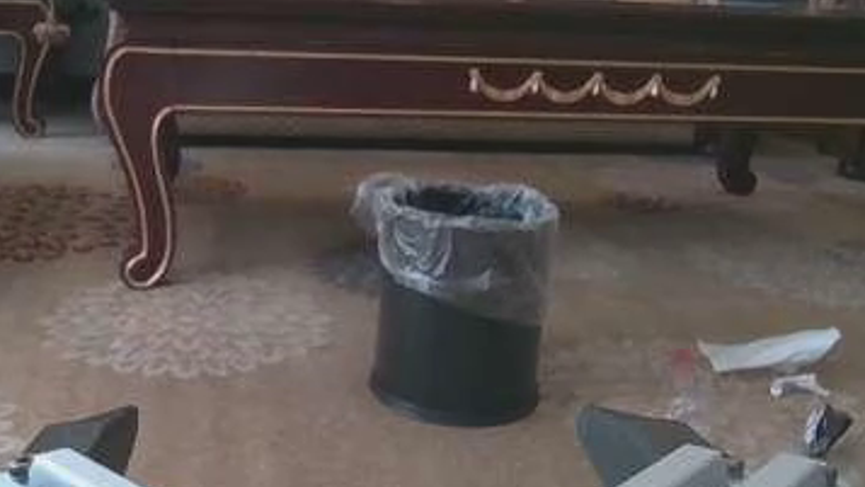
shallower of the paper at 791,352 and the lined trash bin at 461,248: lined trash bin
